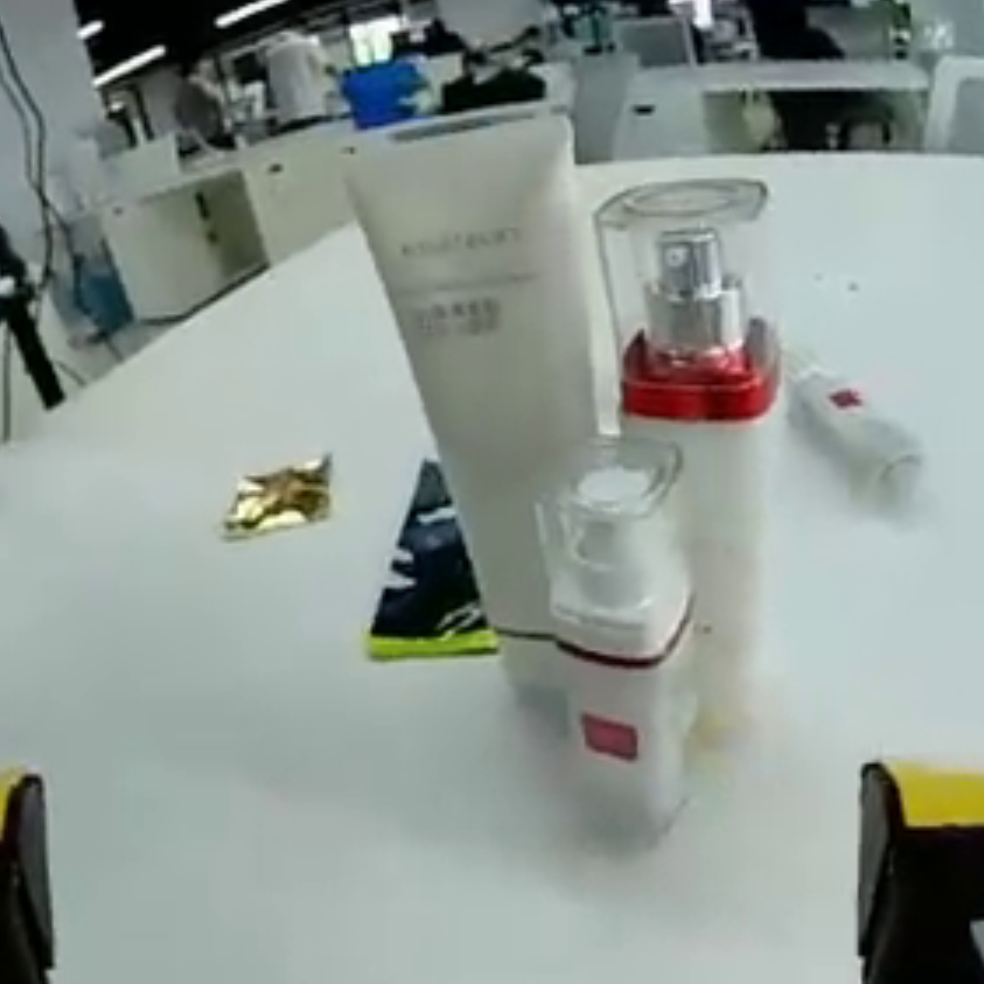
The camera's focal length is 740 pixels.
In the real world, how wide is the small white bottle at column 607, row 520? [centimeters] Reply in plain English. It measures about 2.9 centimetres.
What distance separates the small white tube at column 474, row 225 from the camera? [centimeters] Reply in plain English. It's about 17.8 centimetres away.
